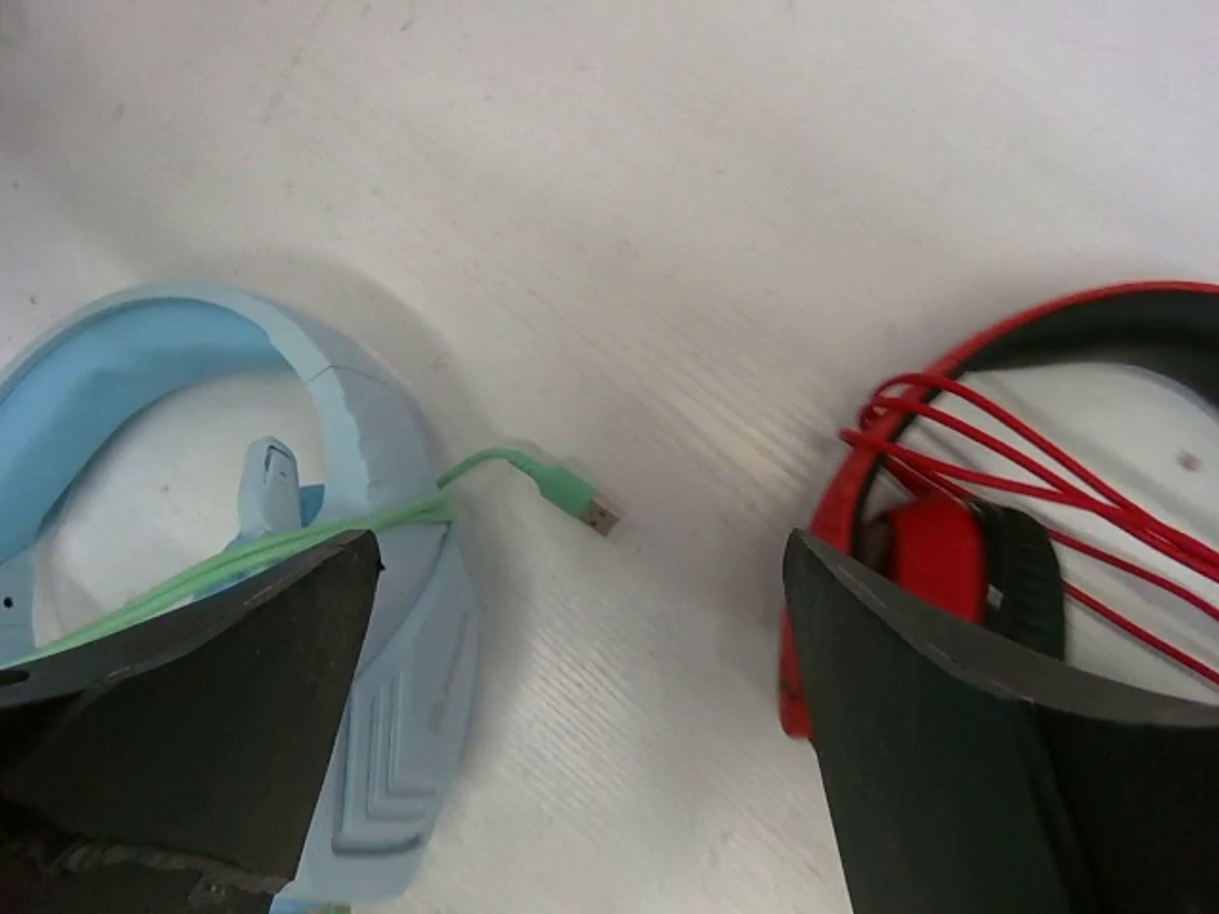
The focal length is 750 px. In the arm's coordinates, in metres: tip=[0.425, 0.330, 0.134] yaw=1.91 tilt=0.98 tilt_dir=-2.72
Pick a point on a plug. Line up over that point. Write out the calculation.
Plug: pixel (593, 511)
Spot straight below the gripper: (633, 544)
Gap right in the picture ≈ -0.013 m
Gap up in the picture ≈ 0.011 m
Picture right, in the arm's axes = (cos(yaw), sin(yaw)) = (cos(1.91), sin(1.91)) = (-0.333, 0.943)
Picture up, in the arm's axes = (-sin(yaw), cos(yaw)) = (-0.943, -0.333)
Move = gap right * picture right + gap up * picture up = -0.013 * (-0.333, 0.943) + 0.011 * (-0.943, -0.333) = (-0.006, -0.016) m
New position = tip + move = (0.425, 0.330) + (-0.006, -0.016) = (0.419, 0.314) m
Length of the move = sqrt((-0.006)^2 + (-0.016)^2) = 0.017 m
Lined up before the move (within 0.02 m)? 0.017 < 0.02, so yes
